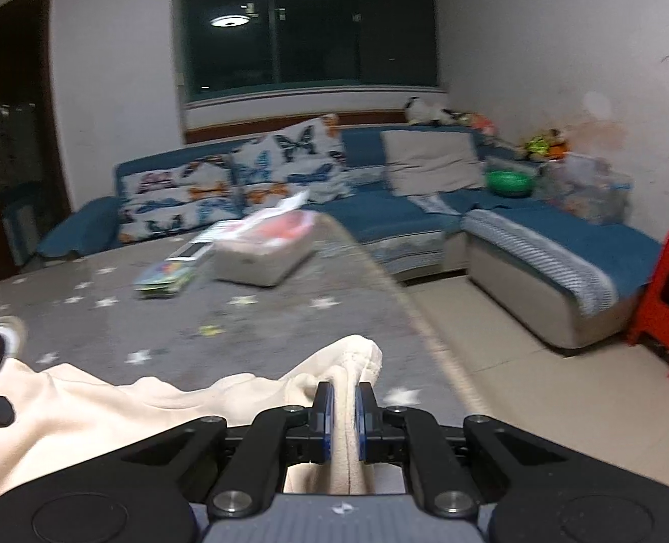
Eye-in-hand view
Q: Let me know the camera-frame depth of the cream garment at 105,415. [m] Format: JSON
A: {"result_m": 0.16}
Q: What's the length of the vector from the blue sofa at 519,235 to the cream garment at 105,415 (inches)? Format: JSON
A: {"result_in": 59}
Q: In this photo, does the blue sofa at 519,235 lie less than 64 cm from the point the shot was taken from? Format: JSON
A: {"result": false}
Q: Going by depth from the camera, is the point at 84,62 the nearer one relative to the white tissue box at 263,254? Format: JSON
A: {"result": false}
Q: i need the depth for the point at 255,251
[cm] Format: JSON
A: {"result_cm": 41}
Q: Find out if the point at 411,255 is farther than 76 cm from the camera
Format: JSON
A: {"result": true}
